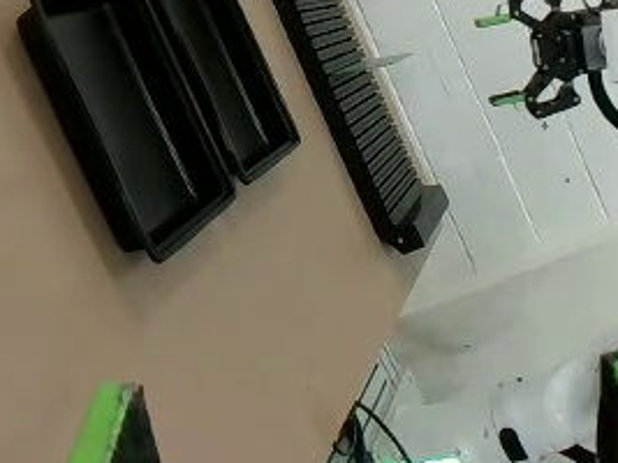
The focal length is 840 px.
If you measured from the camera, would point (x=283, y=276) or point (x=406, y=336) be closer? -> Point (x=283, y=276)
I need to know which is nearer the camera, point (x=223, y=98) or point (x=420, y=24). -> Point (x=223, y=98)
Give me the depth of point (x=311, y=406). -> 68.3 centimetres
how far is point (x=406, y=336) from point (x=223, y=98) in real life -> 169.7 centimetres
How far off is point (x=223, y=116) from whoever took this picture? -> 71.1 centimetres
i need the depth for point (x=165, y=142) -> 61.7 centimetres
